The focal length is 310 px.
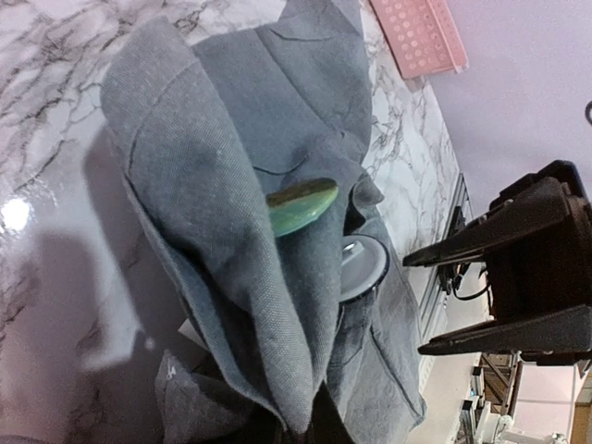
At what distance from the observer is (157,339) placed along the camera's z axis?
147 millimetres

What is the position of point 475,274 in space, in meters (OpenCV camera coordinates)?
(0.468, 0.147, 0.710)

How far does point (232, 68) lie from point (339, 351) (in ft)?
0.68

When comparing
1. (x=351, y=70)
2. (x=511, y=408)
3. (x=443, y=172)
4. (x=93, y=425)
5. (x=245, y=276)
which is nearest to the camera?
(x=245, y=276)

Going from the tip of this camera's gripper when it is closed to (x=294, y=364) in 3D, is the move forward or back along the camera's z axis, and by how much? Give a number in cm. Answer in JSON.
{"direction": "back", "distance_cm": 1.9}

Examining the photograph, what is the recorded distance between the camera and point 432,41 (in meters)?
0.36

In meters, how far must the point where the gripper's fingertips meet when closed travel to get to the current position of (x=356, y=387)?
0.21

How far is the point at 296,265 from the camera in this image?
0.365 ft

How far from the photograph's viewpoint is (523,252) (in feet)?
0.45

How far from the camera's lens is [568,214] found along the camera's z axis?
102mm

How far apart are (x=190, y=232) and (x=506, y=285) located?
0.531 ft

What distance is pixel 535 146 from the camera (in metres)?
0.52

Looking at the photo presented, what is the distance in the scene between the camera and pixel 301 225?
0.377 ft

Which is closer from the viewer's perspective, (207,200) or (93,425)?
(207,200)

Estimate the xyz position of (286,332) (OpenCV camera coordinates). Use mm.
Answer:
(-2, 30, 79)

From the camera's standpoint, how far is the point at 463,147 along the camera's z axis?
610mm

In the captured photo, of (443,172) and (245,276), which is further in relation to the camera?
(443,172)

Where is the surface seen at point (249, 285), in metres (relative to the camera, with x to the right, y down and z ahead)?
(-0.012, 0.019, 0.085)

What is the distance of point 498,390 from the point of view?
243.6 centimetres

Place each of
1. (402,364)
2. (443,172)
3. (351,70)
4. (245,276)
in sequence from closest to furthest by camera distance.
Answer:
1. (245,276)
2. (351,70)
3. (402,364)
4. (443,172)

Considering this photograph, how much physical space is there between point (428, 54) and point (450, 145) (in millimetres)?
261

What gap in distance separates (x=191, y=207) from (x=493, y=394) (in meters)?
3.73

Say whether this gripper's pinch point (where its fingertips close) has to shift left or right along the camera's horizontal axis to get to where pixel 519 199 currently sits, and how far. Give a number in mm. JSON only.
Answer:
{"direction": "right", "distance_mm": 96}

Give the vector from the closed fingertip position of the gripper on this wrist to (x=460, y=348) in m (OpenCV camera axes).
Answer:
(0.063, -0.003, 0.008)

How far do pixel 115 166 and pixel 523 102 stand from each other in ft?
2.22

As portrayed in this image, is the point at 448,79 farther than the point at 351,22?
Yes

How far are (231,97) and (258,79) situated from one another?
32mm
